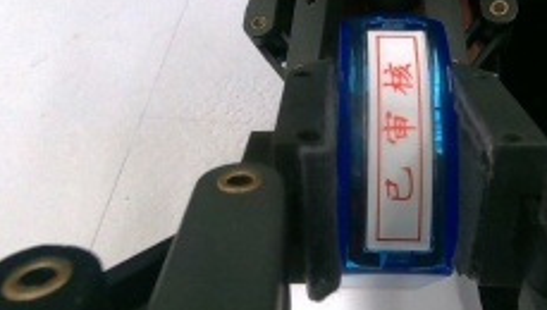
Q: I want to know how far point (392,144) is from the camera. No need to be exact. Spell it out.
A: One hundred three millimetres.
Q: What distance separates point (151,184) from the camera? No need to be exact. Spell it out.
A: Three hundred ten millimetres.
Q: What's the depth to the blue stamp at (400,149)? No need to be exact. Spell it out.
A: One hundred two millimetres.
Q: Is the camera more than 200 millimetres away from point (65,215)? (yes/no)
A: Yes.
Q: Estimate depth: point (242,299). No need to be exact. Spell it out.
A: Fifty-nine millimetres.
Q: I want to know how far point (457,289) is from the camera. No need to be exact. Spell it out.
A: Two hundred fifty-six millimetres.
